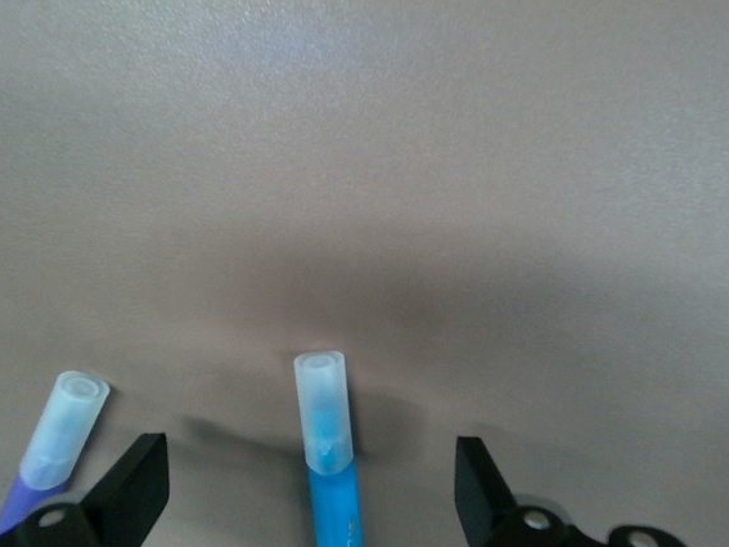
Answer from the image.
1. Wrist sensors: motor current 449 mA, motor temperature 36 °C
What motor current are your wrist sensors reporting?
449 mA
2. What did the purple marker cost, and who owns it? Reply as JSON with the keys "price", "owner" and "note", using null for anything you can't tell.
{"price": null, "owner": null, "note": "The photo can't show what the marker cost or who owns it."}
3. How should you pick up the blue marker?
Grip it gently around its barrel rather than by the cap, so the cap doesn't pull off.
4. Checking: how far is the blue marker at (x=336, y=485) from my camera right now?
Approximately 6 inches
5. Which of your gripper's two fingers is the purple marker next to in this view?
The left finger
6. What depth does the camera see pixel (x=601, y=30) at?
Approximately 5 inches
